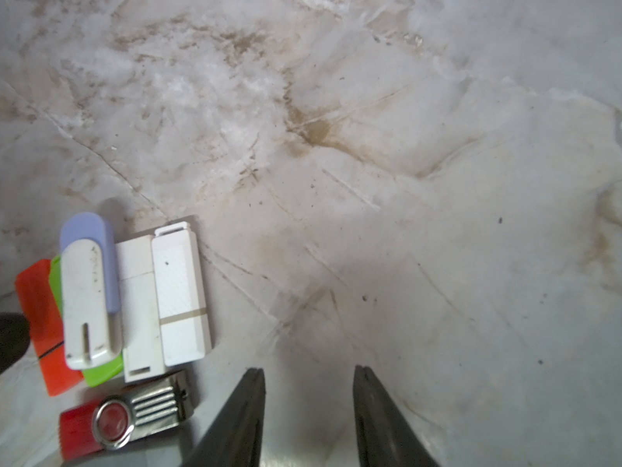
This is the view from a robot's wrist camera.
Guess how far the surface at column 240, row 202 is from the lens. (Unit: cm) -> 12.3 centimetres
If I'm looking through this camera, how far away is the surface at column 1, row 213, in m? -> 0.136 metres
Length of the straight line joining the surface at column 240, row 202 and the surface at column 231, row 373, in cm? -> 7.0 centimetres
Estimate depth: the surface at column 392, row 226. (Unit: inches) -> 4.5 inches
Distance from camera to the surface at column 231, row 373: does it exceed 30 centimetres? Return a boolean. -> False
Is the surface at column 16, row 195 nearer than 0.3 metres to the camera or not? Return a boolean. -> True
